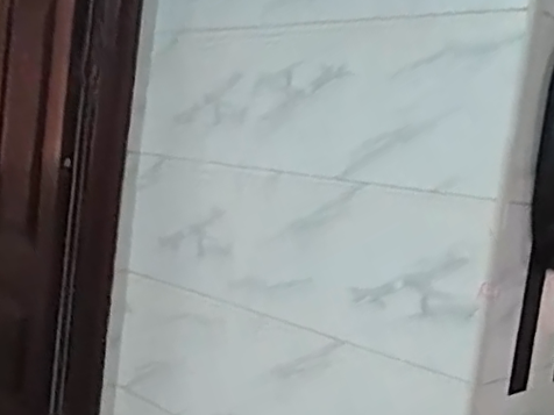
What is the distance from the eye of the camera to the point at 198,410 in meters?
2.006

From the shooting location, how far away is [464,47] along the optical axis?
1.551 metres

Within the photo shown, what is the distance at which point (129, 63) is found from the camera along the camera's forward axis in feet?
8.567

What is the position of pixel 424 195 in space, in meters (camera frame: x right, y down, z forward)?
(0.340, -0.026, 1.606)

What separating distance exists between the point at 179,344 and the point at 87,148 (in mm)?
834

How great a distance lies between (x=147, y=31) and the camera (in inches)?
94.62

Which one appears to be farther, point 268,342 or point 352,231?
point 268,342

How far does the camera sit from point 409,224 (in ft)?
5.298

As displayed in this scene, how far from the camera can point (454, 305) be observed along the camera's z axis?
1.518 m

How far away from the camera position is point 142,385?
7.228ft

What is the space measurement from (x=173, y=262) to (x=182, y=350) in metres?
0.279

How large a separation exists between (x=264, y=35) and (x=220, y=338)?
2.887ft

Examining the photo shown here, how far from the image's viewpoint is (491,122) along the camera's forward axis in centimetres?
151.4

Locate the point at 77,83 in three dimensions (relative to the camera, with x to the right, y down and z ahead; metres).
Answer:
(-0.684, -0.424, 2.416)

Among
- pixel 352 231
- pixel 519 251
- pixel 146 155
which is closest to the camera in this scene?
pixel 519 251

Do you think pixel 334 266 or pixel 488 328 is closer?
pixel 488 328

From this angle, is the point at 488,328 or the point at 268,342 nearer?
the point at 488,328

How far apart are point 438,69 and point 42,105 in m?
1.433

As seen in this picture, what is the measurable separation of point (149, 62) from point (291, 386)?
1.211m

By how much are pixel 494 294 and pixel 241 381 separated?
809mm

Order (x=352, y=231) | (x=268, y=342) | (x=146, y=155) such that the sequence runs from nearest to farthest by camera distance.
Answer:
(x=352, y=231) < (x=268, y=342) < (x=146, y=155)

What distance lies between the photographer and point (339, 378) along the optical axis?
5.723 ft

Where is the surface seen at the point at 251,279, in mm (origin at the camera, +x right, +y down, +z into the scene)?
(-73, 211, 2016)
